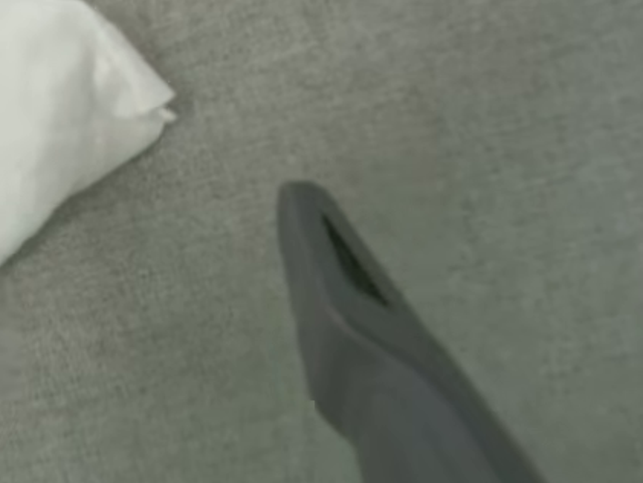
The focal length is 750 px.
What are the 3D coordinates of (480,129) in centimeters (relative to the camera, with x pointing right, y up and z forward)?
(3.0, 2.3, 16.0)

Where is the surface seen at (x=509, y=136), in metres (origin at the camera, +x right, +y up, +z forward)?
(0.036, 0.021, 0.161)

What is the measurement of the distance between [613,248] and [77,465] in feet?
0.379

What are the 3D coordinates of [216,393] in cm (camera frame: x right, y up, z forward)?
(-2.2, -3.1, 15.7)

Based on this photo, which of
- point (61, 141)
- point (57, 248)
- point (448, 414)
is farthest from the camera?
point (57, 248)

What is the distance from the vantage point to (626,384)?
0.166 meters

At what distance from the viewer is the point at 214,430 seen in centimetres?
15.7

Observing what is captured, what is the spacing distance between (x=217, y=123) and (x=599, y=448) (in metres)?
0.097

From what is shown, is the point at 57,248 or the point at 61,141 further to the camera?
the point at 57,248

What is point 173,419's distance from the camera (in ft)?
0.513

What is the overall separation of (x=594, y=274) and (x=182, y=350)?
3.22 inches

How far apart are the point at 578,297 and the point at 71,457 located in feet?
0.349

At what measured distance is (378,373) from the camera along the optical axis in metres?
0.084

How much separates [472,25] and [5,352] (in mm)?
118

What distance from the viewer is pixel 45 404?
6.03 inches

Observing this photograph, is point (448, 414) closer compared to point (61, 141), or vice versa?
point (448, 414)

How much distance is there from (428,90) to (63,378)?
96 mm

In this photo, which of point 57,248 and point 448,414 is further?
point 57,248

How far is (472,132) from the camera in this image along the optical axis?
0.159 metres

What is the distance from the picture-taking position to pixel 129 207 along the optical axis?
0.498 feet

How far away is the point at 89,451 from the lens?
155 mm

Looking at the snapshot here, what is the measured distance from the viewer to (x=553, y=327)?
0.163 metres

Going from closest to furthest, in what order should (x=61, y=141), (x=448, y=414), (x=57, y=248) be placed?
(x=448, y=414) → (x=61, y=141) → (x=57, y=248)
